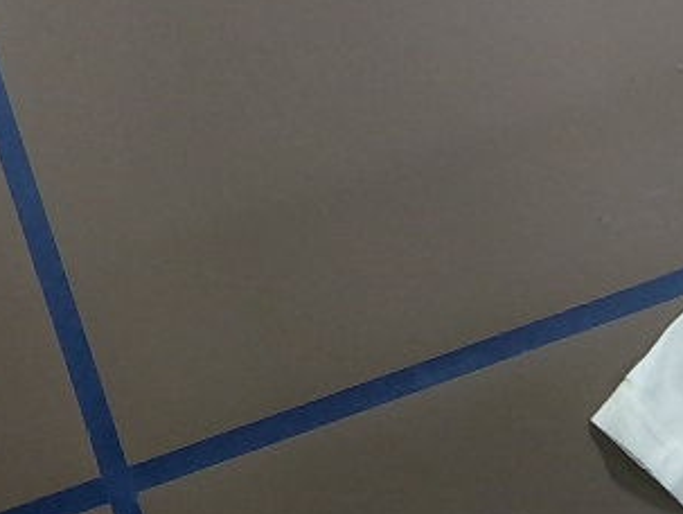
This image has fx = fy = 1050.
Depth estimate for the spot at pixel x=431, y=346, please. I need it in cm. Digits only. 39.6
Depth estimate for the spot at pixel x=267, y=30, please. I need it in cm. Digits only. 40.9
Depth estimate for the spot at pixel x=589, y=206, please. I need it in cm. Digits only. 40.4
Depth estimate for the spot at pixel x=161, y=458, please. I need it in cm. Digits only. 38.9
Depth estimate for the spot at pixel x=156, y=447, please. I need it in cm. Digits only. 39.0
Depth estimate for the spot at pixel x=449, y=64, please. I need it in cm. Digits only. 40.9
